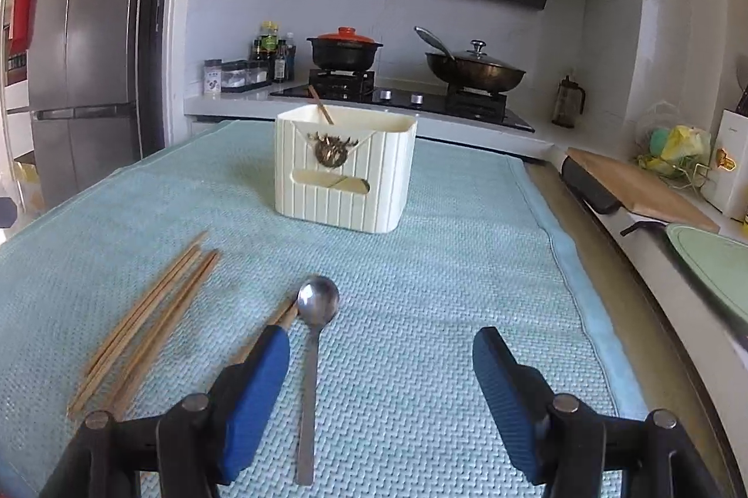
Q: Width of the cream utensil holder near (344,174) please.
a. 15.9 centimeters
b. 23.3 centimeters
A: a
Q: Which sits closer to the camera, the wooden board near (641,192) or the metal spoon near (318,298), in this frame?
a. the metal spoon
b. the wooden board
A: a
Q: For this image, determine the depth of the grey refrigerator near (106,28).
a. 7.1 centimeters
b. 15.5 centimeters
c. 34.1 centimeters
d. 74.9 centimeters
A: d
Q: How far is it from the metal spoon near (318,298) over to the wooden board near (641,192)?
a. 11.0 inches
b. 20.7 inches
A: b
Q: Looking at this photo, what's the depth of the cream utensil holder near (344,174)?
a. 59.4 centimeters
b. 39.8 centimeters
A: b
